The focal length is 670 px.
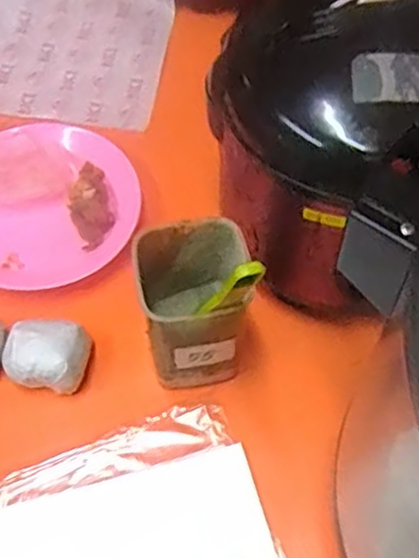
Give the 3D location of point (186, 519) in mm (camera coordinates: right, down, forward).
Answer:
(-21, 213, 586)

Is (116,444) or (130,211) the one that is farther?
(130,211)

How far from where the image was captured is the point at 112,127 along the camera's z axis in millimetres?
847

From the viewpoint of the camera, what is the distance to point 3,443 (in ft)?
2.202

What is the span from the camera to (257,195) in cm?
60.4

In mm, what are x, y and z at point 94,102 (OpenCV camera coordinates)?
(-149, -228, 871)

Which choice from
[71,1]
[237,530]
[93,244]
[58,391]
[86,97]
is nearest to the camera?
[237,530]

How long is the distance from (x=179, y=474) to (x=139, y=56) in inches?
22.50

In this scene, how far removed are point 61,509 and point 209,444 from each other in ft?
0.472

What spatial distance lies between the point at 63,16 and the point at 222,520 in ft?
2.356

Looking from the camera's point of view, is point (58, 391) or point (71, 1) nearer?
point (58, 391)

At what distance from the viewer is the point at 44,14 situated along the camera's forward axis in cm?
94.5

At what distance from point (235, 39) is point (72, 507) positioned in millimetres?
434

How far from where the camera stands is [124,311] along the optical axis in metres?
0.678

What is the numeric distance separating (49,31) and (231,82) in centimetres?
45.4

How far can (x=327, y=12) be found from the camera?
56.5 centimetres

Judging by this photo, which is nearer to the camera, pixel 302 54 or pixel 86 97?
pixel 302 54

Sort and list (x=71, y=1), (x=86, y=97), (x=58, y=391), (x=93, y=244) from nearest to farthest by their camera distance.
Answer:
(x=58, y=391)
(x=93, y=244)
(x=86, y=97)
(x=71, y=1)

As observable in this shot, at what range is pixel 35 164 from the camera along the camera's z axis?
0.766m

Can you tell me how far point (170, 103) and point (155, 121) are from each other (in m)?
0.033

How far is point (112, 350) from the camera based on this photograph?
2.180ft

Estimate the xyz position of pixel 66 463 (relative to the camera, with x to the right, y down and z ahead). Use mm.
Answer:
(-131, 168, 605)

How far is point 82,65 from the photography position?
911mm
